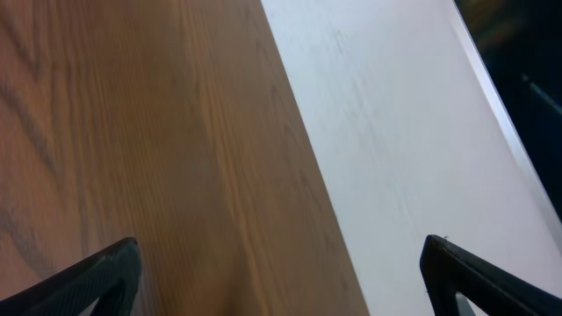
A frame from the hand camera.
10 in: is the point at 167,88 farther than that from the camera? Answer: Yes
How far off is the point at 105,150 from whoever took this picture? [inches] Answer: 9.8 in
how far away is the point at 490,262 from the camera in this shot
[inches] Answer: 20.5 in
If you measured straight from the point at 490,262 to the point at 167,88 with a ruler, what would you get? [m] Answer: 0.619 m
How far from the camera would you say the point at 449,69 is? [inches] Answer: 21.6 in
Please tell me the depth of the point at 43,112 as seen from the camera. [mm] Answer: 218 mm
